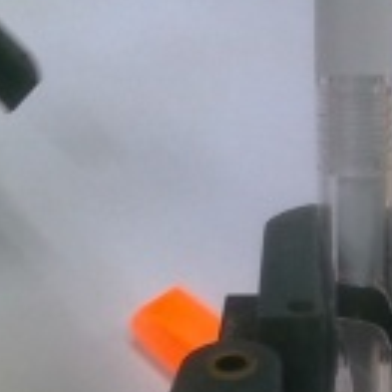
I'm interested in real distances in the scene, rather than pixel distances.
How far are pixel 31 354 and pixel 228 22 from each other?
29.2 cm

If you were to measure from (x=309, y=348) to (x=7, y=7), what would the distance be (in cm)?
43.2

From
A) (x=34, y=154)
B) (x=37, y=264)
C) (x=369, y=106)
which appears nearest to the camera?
(x=369, y=106)

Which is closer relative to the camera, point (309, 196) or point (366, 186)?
point (366, 186)

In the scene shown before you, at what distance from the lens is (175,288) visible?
9.25 inches

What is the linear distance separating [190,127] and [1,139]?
9.2 centimetres

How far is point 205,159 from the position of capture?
32.1 cm

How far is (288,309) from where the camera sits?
0.258 ft

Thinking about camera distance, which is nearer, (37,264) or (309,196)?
(37,264)

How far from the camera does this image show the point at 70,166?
1.039 feet

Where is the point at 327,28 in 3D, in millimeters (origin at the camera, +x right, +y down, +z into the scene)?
(19, -24, 90)

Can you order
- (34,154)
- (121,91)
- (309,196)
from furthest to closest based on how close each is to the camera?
(121,91)
(34,154)
(309,196)

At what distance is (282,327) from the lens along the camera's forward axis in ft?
0.252

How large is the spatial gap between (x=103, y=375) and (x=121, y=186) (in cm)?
10.4

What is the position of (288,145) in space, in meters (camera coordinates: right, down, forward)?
(0.048, -0.026, 0.331)

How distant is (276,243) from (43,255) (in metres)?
0.189

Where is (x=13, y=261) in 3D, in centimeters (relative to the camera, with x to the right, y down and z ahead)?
(-7.0, 2.6, 26.6)

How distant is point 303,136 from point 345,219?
253 mm

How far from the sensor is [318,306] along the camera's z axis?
0.256 ft

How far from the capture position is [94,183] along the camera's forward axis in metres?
0.306

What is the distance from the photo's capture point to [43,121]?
348 mm

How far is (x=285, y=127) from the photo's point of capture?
345 millimetres
